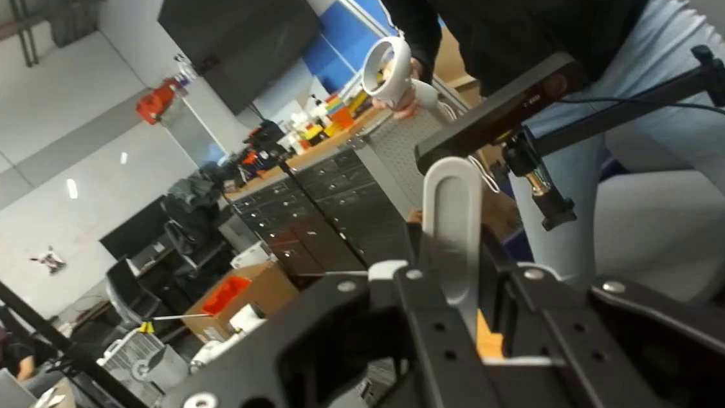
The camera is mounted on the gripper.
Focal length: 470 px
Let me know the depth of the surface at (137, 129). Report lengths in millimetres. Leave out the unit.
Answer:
4832
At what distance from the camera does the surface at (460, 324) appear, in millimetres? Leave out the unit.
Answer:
99
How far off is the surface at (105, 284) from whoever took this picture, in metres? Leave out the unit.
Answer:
4.123
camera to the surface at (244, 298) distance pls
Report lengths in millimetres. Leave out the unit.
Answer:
3353
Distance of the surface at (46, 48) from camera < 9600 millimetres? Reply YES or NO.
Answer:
YES
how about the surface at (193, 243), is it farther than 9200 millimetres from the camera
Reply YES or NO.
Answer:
NO
